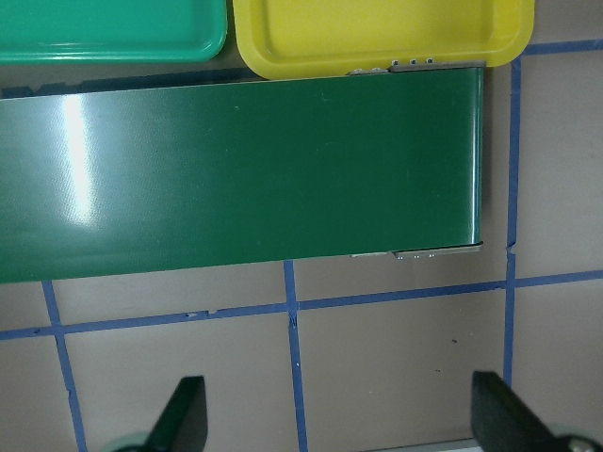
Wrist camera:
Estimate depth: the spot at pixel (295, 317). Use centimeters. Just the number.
47
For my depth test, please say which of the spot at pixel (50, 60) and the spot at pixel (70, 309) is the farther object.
spot at pixel (70, 309)
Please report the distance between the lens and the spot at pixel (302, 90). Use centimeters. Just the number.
35
